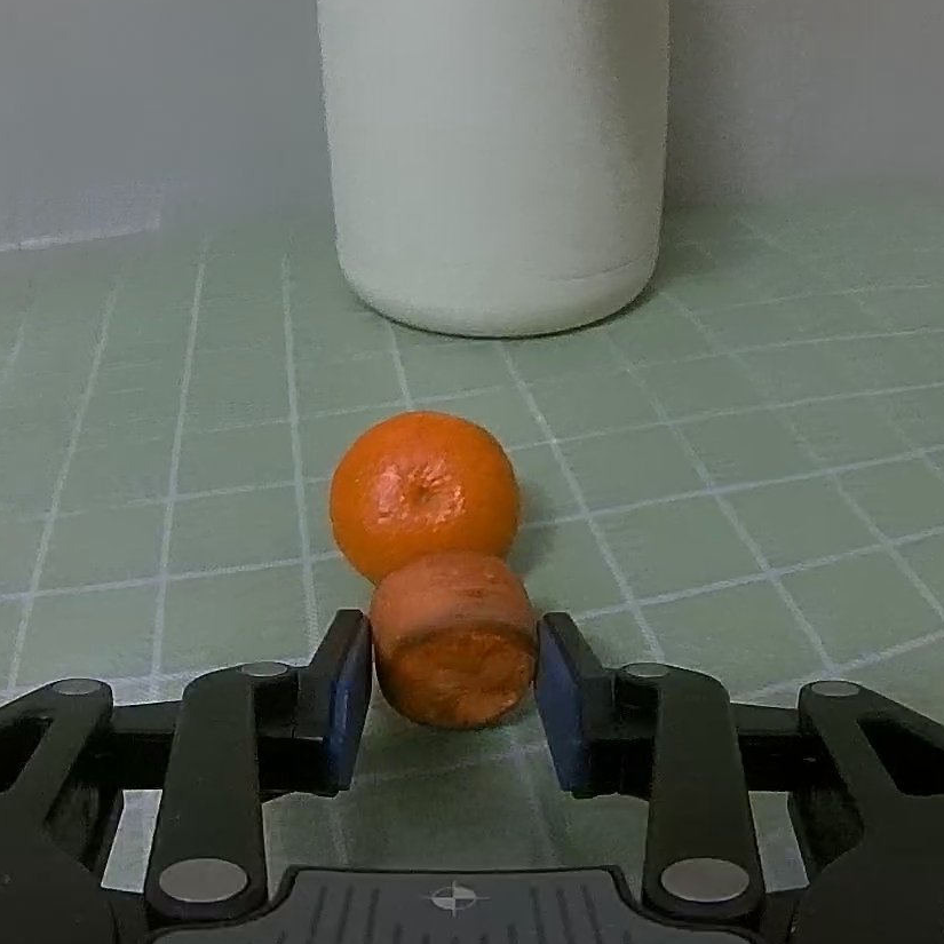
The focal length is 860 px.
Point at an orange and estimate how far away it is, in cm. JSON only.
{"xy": [427, 482], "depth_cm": 17.4}
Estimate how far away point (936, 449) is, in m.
0.230
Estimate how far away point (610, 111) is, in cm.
25.7
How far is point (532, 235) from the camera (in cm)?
27.1
